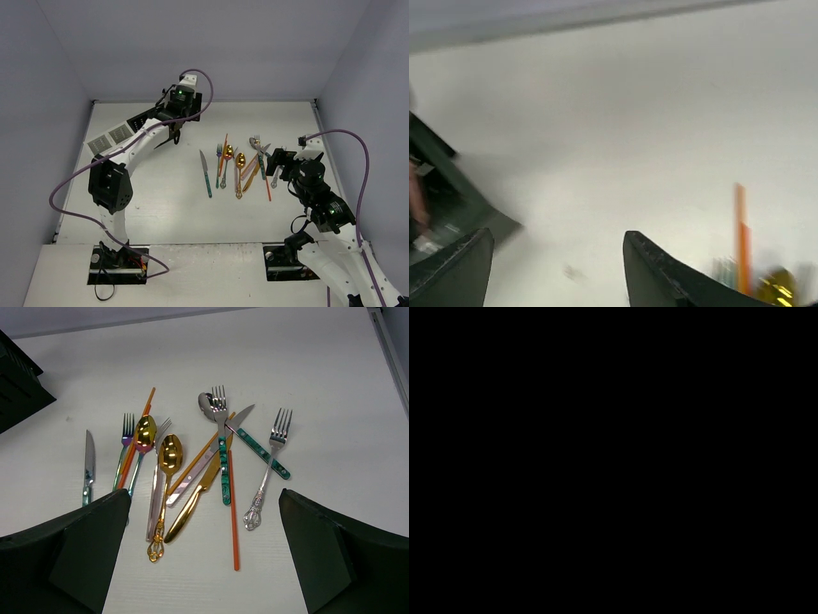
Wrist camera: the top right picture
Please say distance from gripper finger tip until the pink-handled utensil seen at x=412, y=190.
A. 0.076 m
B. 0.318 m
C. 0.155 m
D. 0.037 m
C

